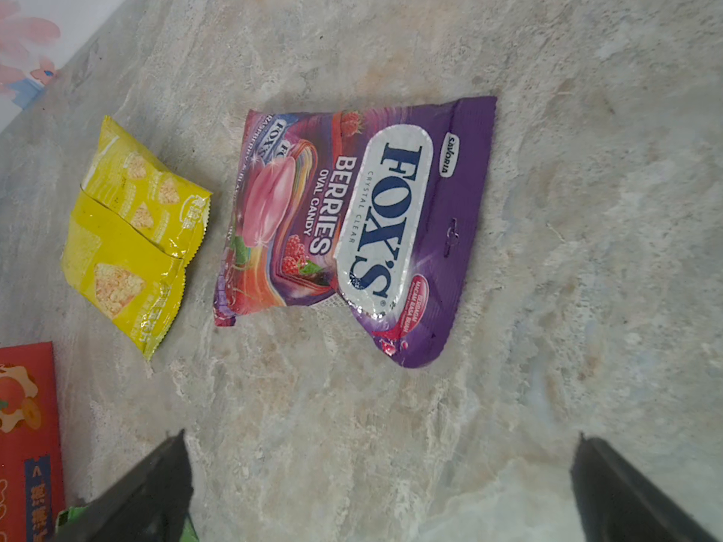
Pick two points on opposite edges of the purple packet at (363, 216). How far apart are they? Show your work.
True size ~ 14.2 cm
Opposite edges: (235, 193), (473, 236)
Size in the image = sqrt((473 - 235)**2 + (236 - 193)**2) = 242 px
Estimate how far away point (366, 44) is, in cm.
25.9
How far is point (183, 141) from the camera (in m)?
0.333
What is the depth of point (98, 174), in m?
0.313
